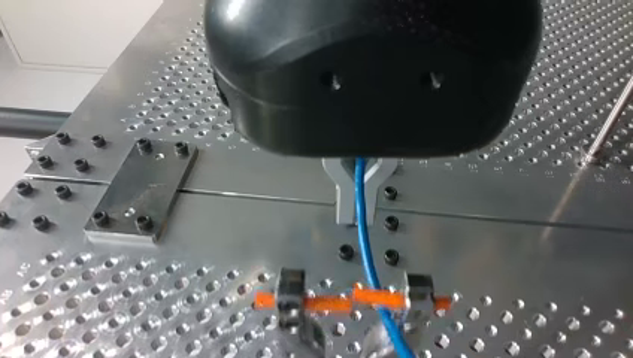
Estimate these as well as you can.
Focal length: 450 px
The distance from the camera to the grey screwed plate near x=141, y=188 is 33.7 centimeters.
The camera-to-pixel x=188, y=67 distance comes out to 46.7 centimeters.
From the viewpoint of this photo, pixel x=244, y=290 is 28.5 centimeters away.
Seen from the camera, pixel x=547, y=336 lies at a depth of 26.7 centimeters.
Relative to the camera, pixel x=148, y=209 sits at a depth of 32.2 centimeters.
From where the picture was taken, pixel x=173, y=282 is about 28.7 centimeters away.
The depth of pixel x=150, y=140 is 37.4 centimeters.
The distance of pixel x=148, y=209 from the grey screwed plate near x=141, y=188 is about 2.3 centimeters.
